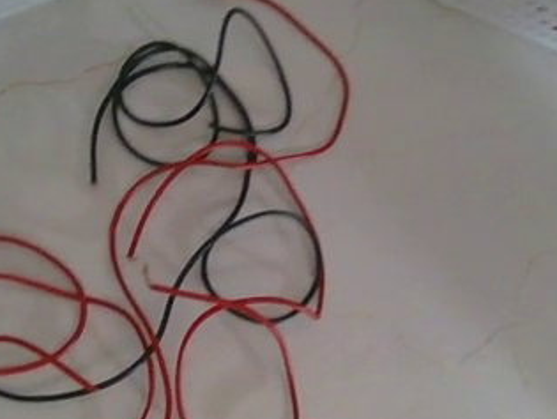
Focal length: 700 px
Of the surface at (253, 239) and the surface at (52, 333), the one sitting further away is the surface at (253, 239).
The surface at (545, 149) appears at a camera distance of 46 centimetres.
Along the optical axis, the surface at (336, 52) is offset behind the surface at (312, 386) by 7 centimetres.
In camera coordinates, the surface at (534, 281) has a depth of 43 centimetres.
